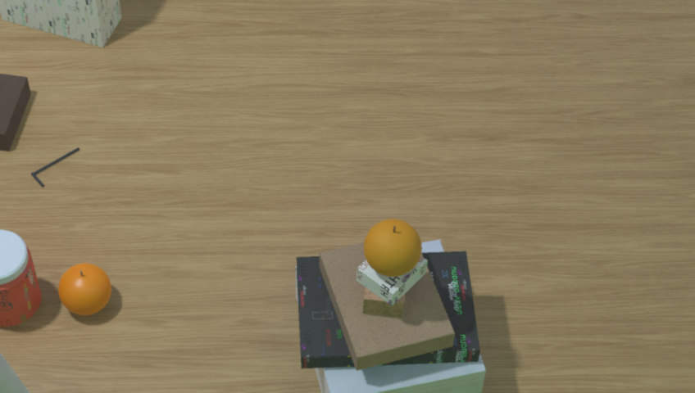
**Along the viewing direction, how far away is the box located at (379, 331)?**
~1.57 metres

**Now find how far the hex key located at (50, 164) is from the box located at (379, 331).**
~0.55 metres

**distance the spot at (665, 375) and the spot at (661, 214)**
~0.24 metres

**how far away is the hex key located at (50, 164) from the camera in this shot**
~1.86 metres

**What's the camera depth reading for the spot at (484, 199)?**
~1.84 metres

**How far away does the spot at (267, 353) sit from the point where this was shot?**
~1.69 metres

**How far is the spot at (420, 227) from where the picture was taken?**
~1.81 metres

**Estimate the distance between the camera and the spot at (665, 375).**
~1.69 metres

